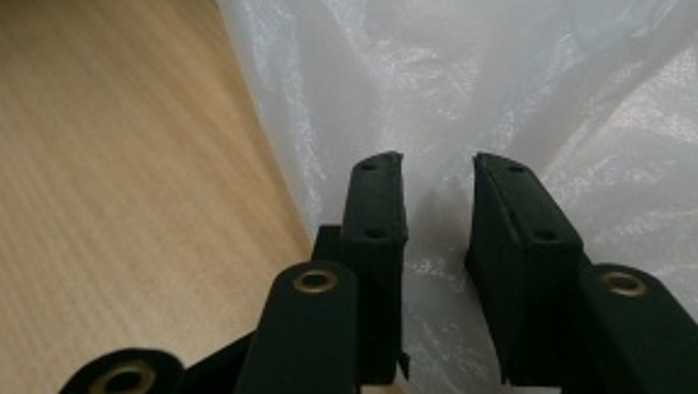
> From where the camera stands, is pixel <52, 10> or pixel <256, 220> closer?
The nearer one is pixel <256, 220>.
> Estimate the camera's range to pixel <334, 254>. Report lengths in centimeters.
It's roughly 8.0 cm from the lens.
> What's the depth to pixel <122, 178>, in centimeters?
Looks like 14.1 cm.
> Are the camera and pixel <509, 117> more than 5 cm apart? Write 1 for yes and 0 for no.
1
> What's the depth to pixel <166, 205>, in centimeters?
The depth is 13.5 cm.
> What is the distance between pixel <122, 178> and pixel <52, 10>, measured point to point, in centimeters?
Around 7.8 cm.
